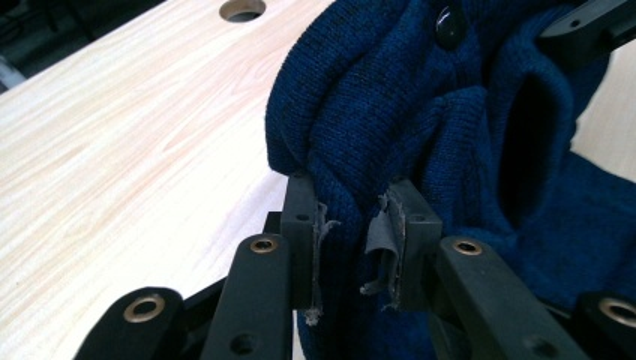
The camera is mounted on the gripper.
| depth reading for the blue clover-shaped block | Not visible |
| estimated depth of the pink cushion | No pink cushion in view |
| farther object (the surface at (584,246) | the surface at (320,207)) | The surface at (584,246) |
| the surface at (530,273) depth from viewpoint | 183mm |
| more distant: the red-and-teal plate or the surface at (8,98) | Not in the image |
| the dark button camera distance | 126mm |
